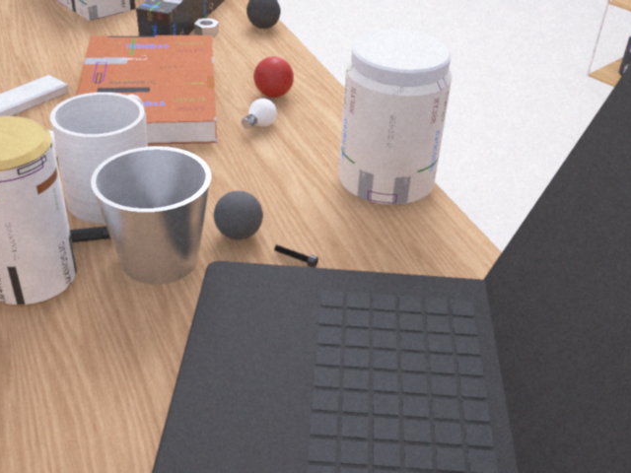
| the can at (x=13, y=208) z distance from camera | 50.5 centimetres |
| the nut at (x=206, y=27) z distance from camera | 93.3 centimetres |
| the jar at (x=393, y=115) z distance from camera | 61.8 centimetres |
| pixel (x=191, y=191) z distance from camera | 59.7 centimetres |
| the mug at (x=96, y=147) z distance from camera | 59.7 centimetres |
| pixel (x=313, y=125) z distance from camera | 78.4 centimetres |
